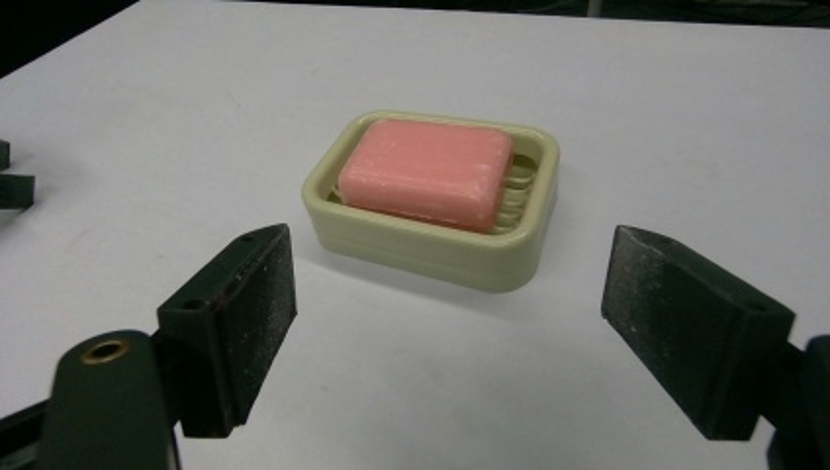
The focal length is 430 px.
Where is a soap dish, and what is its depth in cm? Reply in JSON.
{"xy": [488, 261], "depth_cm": 18.8}
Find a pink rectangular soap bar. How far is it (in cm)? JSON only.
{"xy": [425, 169], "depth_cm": 19.8}
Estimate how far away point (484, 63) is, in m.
0.335
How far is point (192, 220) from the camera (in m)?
0.268
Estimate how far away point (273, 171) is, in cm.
28.7
